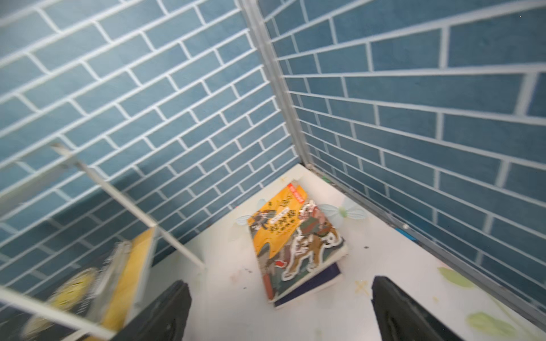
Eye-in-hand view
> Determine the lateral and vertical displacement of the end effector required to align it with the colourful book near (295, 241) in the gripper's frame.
Right: 40 mm, down: 207 mm
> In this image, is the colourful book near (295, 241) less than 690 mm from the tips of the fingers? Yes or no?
Yes
